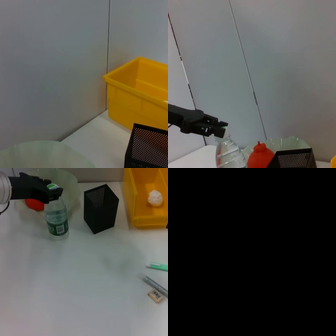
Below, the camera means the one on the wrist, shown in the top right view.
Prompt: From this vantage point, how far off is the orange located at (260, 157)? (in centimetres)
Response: 55.1

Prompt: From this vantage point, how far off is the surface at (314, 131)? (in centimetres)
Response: 57.9

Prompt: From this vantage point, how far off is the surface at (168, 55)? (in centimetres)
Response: 95.8

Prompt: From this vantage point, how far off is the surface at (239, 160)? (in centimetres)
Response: 43.1

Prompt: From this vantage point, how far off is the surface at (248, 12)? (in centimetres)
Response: 65.6

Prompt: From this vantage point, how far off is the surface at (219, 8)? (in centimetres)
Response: 74.7

